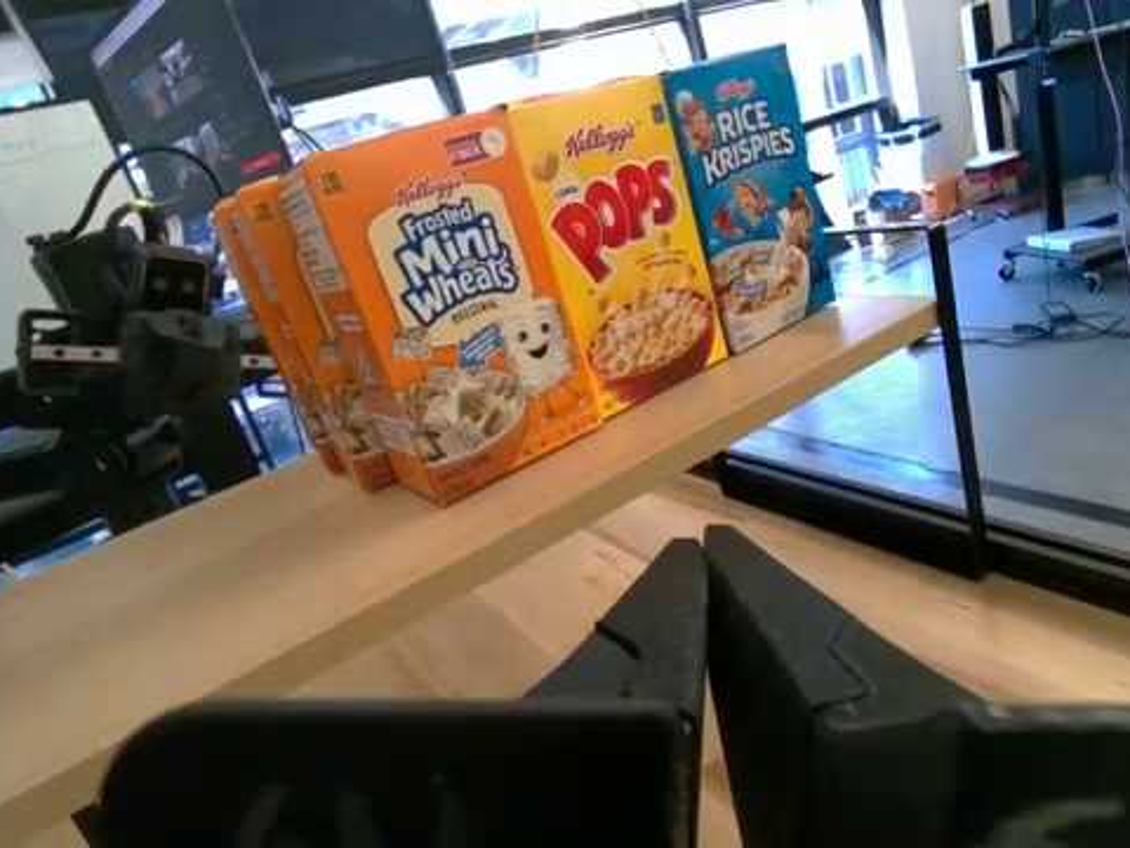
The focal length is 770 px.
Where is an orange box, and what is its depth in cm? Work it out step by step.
Pixel: (342, 380)
Edge pixels: (251, 184), (387, 485)
Size in pixels = sqrt((387 - 251)^2 + (485 - 184)^2) = 330 px
Real size: about 12.1 cm
Depth = focal length * real size / size in pixels = 770 * 12.1 / 330 = 28.2 cm
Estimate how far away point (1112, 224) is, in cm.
376.8
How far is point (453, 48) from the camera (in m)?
3.879
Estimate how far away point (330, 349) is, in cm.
29.0
